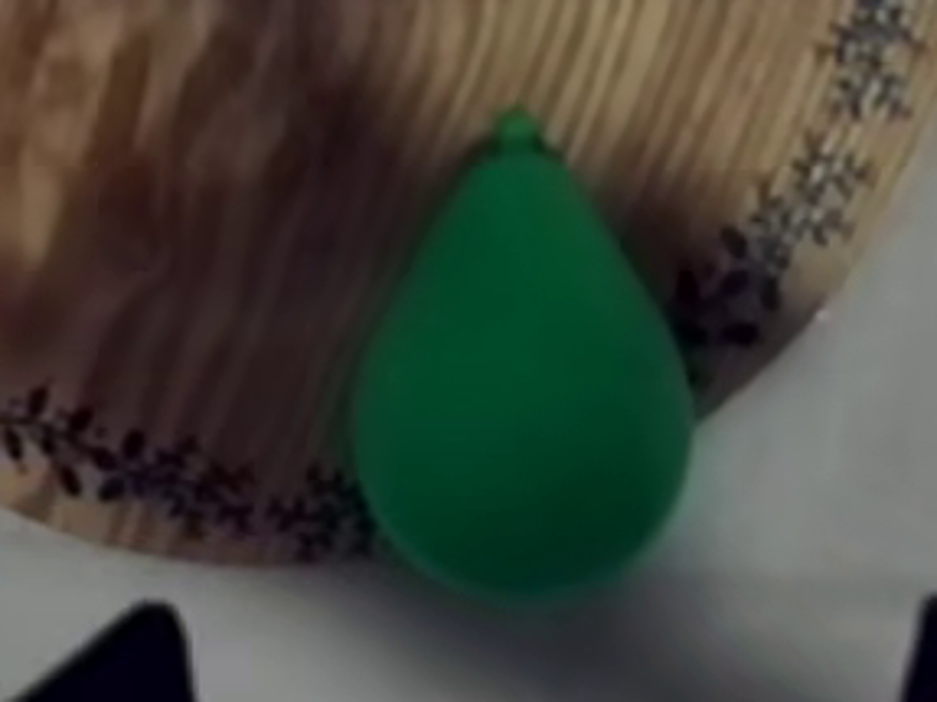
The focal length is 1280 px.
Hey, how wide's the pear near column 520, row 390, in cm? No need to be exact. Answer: 6 cm
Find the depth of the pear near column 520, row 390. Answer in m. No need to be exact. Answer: 0.20 m
